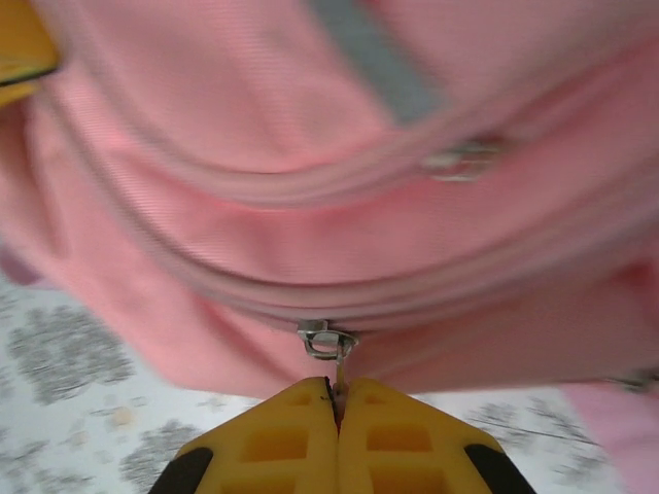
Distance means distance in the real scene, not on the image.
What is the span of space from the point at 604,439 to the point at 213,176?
0.19 metres

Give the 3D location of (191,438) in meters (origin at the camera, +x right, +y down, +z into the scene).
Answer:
(-0.070, 0.095, 0.198)

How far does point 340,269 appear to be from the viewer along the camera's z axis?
92mm

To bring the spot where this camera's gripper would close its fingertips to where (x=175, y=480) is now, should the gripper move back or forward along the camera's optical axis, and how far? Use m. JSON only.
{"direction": "back", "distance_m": 0.038}

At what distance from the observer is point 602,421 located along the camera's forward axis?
0.542 feet

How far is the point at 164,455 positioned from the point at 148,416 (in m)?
0.02

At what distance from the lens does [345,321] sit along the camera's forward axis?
9.6 centimetres

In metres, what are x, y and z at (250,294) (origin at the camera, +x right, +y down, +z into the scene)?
(-0.019, 0.011, 0.094)

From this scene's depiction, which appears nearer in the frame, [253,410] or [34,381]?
[253,410]

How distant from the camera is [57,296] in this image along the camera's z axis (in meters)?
0.22

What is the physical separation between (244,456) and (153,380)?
0.17 meters

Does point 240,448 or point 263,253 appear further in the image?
point 263,253

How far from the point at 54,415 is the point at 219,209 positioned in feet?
0.64

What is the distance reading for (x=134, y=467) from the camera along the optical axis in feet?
0.66

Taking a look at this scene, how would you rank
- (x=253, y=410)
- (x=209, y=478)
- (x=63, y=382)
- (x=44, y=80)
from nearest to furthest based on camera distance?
(x=209, y=478) → (x=253, y=410) → (x=44, y=80) → (x=63, y=382)

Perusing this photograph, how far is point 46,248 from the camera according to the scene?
0.12 metres

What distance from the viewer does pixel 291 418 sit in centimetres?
7.2

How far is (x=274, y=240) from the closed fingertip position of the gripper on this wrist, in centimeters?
4.0

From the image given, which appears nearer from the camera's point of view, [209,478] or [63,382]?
[209,478]

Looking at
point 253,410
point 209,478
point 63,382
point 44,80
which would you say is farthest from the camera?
point 63,382

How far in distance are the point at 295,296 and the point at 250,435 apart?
0.109ft

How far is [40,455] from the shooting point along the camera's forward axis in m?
0.21

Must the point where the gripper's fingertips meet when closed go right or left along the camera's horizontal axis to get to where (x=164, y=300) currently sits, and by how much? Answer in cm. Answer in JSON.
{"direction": "left", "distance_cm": 4.5}

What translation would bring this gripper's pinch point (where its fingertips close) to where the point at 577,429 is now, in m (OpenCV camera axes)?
(0.102, 0.042, 0.075)

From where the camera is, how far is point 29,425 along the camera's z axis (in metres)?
0.21

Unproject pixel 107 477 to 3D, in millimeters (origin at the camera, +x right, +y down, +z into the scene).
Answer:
(-115, 118, 204)
